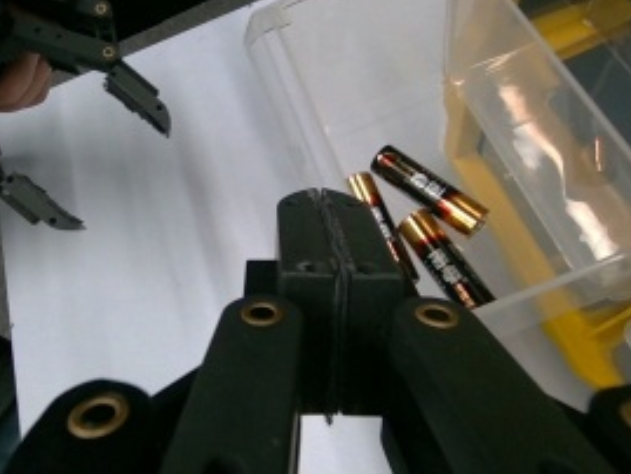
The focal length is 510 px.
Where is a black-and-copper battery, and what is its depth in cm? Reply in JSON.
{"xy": [414, 179], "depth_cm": 20.5}
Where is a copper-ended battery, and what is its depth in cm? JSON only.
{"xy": [362, 184], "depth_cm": 21.4}
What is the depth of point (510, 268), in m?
0.303
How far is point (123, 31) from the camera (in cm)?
120.8
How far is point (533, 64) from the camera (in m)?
0.164
